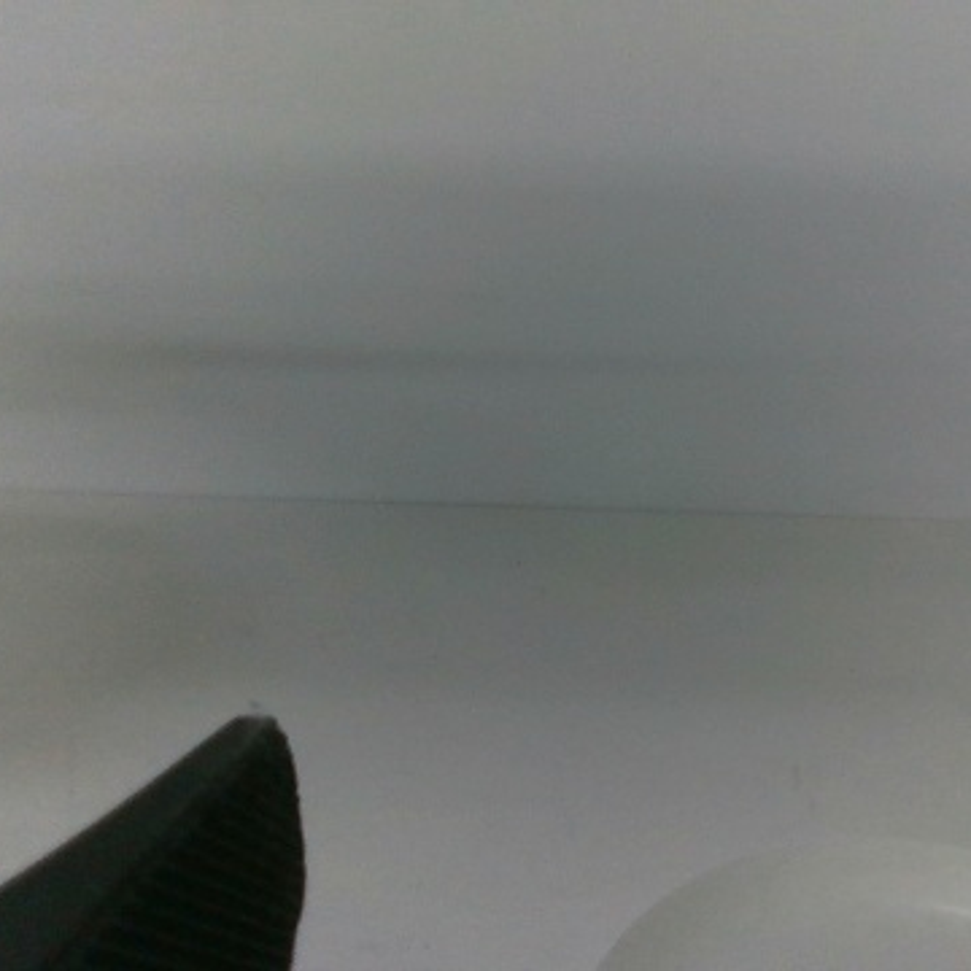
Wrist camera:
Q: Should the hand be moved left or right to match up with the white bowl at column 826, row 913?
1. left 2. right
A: 2.
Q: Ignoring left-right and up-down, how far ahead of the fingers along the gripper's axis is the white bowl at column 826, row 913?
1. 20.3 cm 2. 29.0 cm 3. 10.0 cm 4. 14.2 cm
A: 1.
